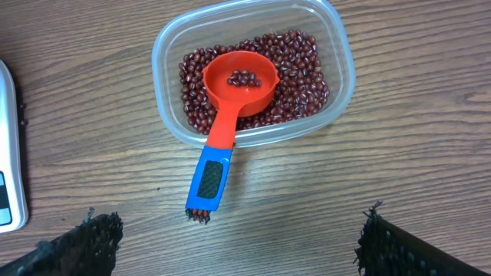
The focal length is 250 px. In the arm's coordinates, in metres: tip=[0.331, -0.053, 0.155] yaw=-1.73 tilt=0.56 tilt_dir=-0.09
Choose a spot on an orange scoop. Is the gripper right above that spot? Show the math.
Orange scoop: pixel (249, 103)
Going straight down, the gripper lands at: (250, 191)
Error right in the picture ≈ 0.000 m
Error up in the picture ≈ 0.075 m
Picture right, in the arm's axes = (cos(yaw), sin(yaw)) = (cos(-1.73), sin(-1.73)) = (-0.159, -0.987)
Picture up, in the arm's axes = (-sin(yaw), cos(yaw)) = (0.987, -0.159)
Move = error right × picture right + error up × picture up = 0.000 × (-0.159, -0.987) + 0.075 × (0.987, -0.159) = (0.074, -0.012) m
Goal = tip + move = (0.331, -0.053) + (0.074, -0.012) = (0.405, -0.065) m
Distance to move = √(0.074² + (-0.012)²) = 0.075 m
Lined up (within 0.02 m)? 0.075 ≥ 0.02, so no
